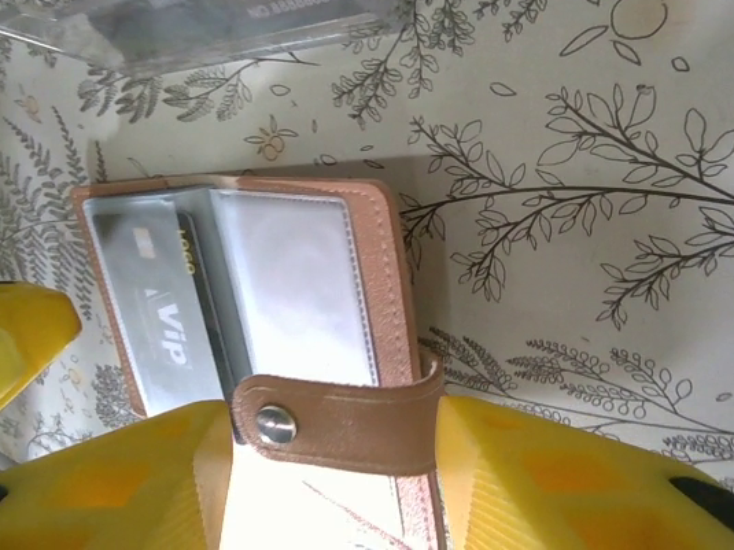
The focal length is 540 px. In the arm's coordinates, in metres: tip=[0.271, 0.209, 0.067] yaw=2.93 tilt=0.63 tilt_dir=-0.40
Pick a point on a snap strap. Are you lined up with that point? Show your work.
Snap strap: at (338, 417)
Spot straight below the gripper: (423, 336)
Gap right in the image ~ -0.012 m
Gap up in the image ~ -0.016 m
Image right, in the arm's axes = (cos(yaw), sin(yaw)) = (cos(2.93), sin(2.93)) = (-0.978, 0.210)
Image up, in the arm's axes = (-sin(yaw), cos(yaw)) = (-0.210, -0.978)
Move = gap right * image right + gap up * image up = -0.012 * (-0.978, 0.210) + (-0.016) * (-0.210, -0.978) = (0.015, 0.013) m
New position = tip + move = (0.271, 0.209) + (0.015, 0.013) = (0.286, 0.222) m
Length of the move = sqrt(0.015**2 + 0.013**2) = 0.01985 m
Lined up (within 0.02 m)? 0.01985 < 0.02, so yes
